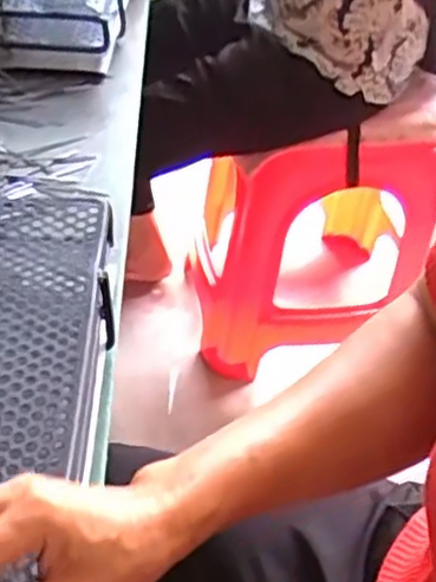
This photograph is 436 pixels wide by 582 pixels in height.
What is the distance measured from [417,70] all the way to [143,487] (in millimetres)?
987

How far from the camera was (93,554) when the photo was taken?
1.042 feet

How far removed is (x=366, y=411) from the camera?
0.412 meters

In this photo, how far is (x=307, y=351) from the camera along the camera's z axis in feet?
4.594

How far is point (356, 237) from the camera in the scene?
1742 millimetres

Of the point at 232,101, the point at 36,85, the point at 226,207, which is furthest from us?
the point at 226,207

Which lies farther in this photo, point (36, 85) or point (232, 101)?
point (232, 101)

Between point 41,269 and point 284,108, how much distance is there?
0.689m

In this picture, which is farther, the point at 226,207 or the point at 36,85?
the point at 226,207

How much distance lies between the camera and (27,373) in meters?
0.486

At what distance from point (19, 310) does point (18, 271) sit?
0.177 ft

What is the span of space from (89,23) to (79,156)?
0.207 meters

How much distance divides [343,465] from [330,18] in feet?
2.553

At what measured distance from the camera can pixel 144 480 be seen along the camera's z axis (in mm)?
374

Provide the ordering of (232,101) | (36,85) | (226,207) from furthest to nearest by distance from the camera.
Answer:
(226,207)
(232,101)
(36,85)

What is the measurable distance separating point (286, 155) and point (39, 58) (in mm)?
404

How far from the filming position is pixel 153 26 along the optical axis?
48.63 inches

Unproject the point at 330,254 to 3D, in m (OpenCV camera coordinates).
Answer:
(0.241, -0.071, 1.735)

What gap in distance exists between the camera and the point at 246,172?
3.990 feet

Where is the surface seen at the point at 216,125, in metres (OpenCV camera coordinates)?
(-0.006, -0.229, 1.133)

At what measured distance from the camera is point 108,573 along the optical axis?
1.056 ft

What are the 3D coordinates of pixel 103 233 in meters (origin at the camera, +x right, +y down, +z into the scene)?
(-0.091, -0.044, 0.600)
